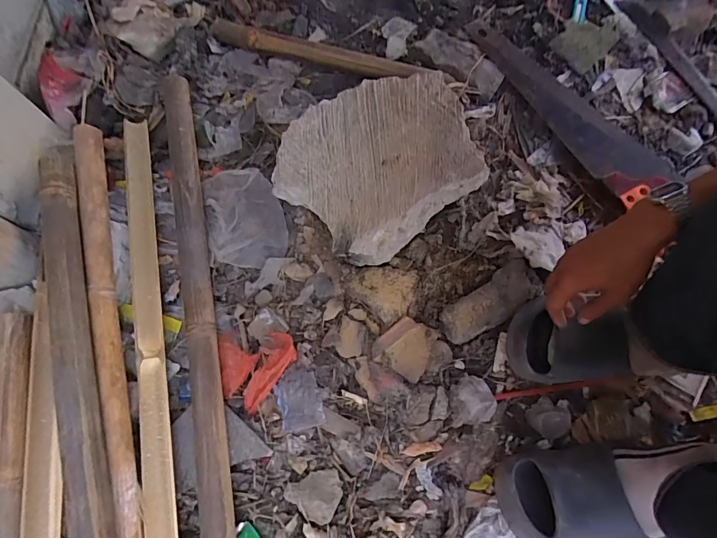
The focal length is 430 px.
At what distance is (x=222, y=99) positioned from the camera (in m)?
0.75

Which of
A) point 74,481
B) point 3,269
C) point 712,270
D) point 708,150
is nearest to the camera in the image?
point 712,270

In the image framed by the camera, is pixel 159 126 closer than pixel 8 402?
No

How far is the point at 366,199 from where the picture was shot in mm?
622

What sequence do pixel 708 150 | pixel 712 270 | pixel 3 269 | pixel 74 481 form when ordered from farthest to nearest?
pixel 708 150 > pixel 3 269 > pixel 74 481 > pixel 712 270

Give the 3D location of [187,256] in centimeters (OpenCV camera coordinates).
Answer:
(-24.8, -1.7, 64.2)

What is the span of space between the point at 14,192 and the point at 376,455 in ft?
2.04

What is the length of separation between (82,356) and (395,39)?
685 millimetres

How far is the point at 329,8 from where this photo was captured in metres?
0.80

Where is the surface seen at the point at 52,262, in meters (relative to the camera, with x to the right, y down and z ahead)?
(-0.394, -0.007, 0.577)

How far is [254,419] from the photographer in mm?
620

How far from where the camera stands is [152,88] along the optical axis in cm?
75.4

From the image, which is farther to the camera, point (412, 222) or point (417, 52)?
point (417, 52)

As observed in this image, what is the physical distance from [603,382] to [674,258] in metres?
0.25

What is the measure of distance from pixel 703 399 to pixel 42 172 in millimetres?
968

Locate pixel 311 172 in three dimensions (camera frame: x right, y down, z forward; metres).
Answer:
(-0.067, -0.138, 0.637)

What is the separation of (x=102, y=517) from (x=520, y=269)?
60.1 centimetres

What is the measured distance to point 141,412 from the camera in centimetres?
58.6

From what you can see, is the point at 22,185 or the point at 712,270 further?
the point at 22,185

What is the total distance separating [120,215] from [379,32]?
1.714 feet

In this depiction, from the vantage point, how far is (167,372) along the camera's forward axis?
0.63m

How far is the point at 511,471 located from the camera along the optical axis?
0.51 meters

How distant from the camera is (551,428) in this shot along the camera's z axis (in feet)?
1.87
